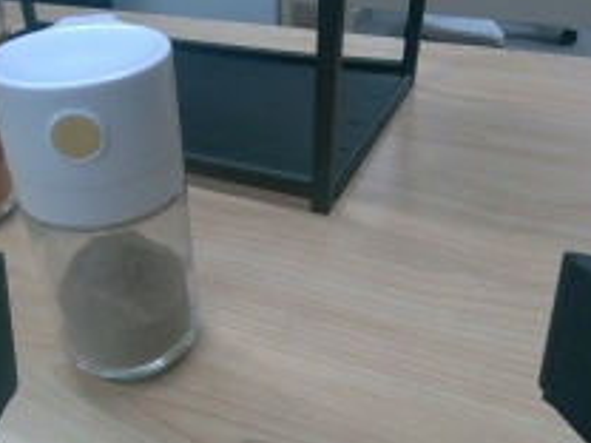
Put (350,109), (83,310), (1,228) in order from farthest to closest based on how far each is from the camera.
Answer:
(350,109) > (1,228) > (83,310)

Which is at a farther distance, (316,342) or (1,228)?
(1,228)

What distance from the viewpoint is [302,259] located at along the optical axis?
1.081 feet

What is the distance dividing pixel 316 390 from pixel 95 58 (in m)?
0.16

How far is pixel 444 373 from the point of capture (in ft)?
0.87

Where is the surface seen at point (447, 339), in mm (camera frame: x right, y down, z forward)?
(67, 53, 284)

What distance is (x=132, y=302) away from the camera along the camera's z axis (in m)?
0.23

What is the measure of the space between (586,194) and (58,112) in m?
0.32

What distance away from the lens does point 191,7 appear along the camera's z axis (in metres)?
1.93

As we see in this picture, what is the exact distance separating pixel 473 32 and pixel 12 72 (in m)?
2.07

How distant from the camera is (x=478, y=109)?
0.49 meters

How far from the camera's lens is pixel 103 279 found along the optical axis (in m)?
0.22

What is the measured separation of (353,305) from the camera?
0.987ft

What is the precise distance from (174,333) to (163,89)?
0.344 feet

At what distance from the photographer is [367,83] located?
1.650 feet

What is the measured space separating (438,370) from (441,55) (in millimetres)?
386

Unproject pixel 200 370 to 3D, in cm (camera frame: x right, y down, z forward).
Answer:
(-4.1, 6.5, 26.3)

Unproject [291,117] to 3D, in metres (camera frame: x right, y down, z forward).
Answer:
(-0.004, -0.075, 0.456)

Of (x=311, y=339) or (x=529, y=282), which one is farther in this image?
(x=529, y=282)

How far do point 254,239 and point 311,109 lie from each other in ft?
0.52

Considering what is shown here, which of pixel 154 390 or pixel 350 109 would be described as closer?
pixel 154 390

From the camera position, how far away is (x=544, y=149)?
0.43 meters

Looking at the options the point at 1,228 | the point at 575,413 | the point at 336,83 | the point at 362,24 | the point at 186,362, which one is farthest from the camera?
the point at 362,24
